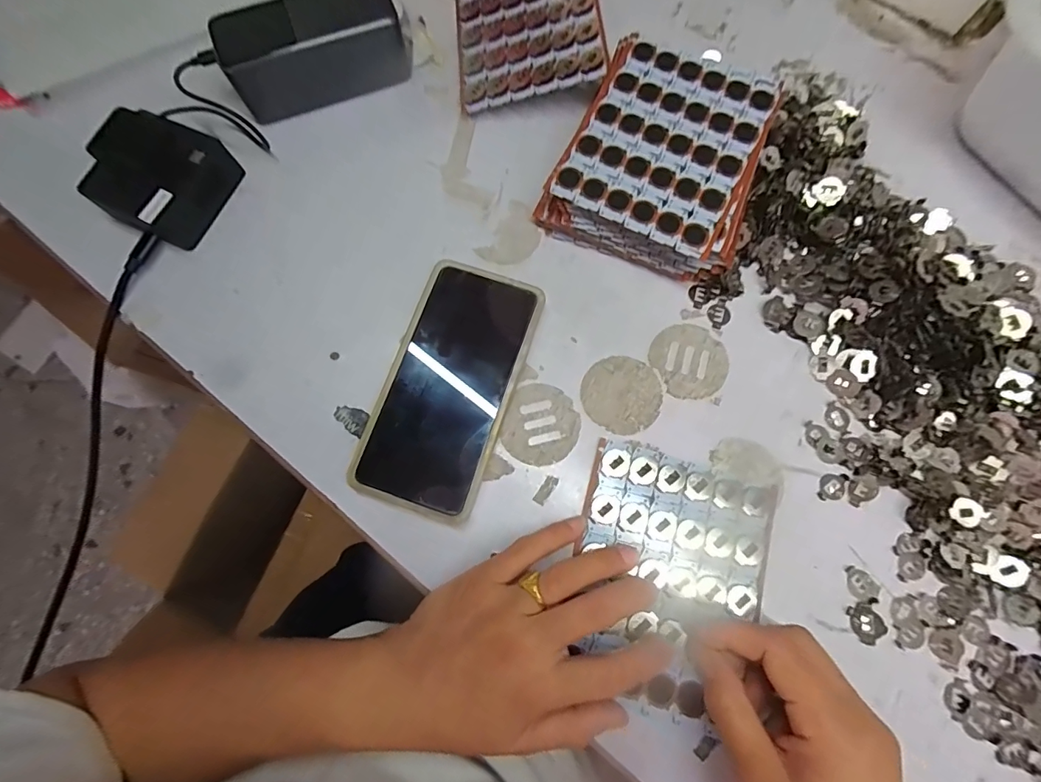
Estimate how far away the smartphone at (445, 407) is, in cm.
31.0
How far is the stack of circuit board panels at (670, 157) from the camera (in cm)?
33.7
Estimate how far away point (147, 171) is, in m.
0.31
